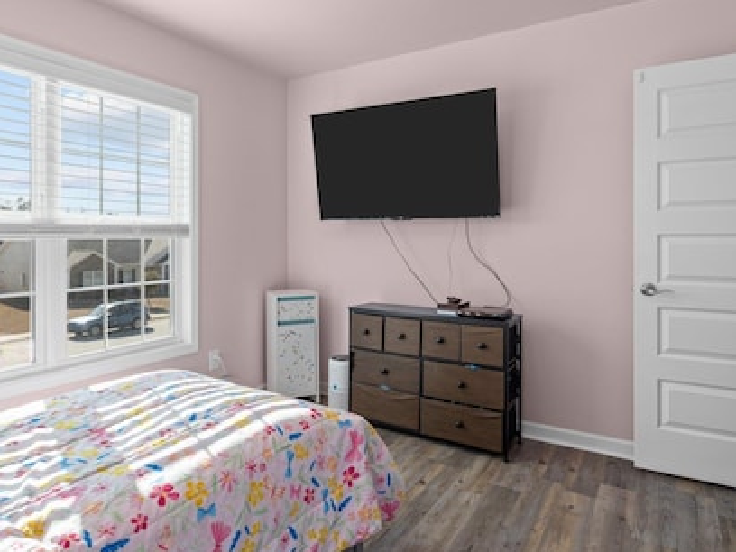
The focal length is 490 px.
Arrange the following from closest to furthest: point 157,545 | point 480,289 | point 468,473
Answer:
1. point 157,545
2. point 468,473
3. point 480,289

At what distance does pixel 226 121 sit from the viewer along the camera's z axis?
11.3 ft

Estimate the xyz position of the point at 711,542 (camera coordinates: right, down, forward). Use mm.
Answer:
(1422, 1092, 2169)

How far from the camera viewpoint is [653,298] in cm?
266

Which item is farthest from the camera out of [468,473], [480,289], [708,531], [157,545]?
[480,289]

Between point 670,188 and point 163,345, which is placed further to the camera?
point 163,345

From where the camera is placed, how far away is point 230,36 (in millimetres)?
3089

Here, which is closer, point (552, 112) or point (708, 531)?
point (708, 531)

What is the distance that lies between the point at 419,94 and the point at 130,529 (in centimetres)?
305

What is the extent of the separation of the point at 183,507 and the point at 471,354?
6.37 ft

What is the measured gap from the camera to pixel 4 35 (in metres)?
2.22

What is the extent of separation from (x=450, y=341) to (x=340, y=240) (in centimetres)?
130

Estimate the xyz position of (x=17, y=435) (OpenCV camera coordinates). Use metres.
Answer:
(-1.20, 0.54, 1.70)

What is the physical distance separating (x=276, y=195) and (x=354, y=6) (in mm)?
1680

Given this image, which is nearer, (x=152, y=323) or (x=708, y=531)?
(x=708, y=531)

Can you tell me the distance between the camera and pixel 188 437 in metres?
1.68

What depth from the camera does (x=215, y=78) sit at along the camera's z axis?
11.0ft

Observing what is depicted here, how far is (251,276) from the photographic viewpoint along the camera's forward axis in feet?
12.3

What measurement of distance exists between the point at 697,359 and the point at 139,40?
3.57 m

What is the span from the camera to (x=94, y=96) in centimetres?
269

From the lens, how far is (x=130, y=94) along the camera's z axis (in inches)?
111

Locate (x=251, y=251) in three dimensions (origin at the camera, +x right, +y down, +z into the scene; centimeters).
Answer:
(-90, -20, 375)

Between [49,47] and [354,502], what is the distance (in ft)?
8.57
